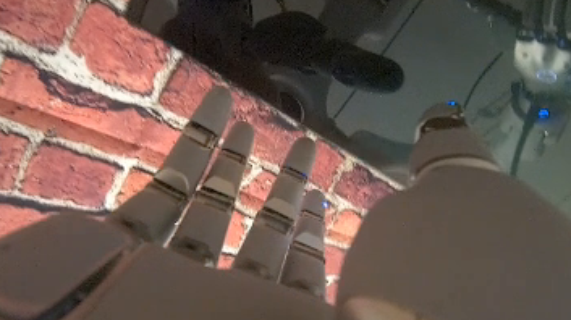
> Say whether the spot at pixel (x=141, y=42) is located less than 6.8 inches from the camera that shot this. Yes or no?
No.
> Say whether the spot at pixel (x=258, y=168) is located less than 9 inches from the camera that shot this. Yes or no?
No.
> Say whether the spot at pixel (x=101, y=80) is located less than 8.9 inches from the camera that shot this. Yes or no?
No.
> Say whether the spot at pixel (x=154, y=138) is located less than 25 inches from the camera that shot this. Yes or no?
Yes.
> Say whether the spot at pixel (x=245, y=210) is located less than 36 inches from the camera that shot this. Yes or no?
Yes.
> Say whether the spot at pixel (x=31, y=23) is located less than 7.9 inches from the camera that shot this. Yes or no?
No.
